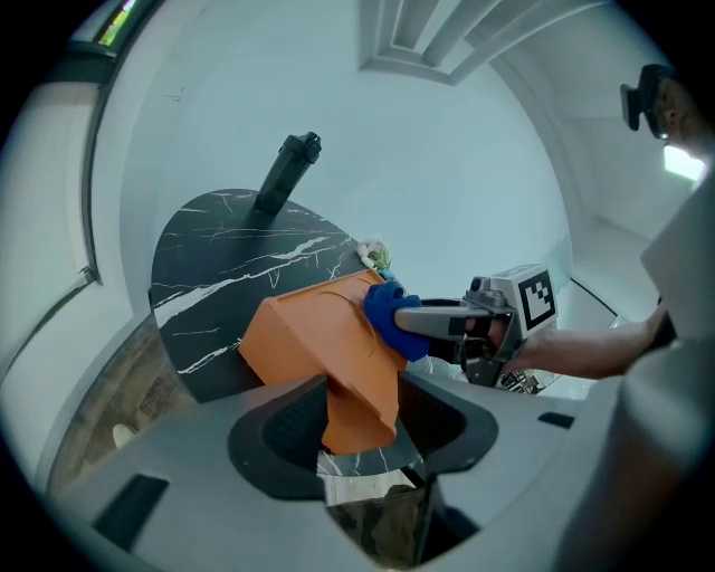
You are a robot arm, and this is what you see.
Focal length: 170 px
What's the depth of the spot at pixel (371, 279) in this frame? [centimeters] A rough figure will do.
Looks like 31 centimeters.
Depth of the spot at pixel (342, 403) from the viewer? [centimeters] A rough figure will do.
It's roughly 11 centimeters from the lens.
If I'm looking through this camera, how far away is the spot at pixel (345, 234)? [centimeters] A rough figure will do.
Estimated at 75 centimeters.
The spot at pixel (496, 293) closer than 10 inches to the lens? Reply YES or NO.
YES
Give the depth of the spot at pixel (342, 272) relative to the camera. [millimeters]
It's about 432 millimeters away.
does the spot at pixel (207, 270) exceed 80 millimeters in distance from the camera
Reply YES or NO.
YES
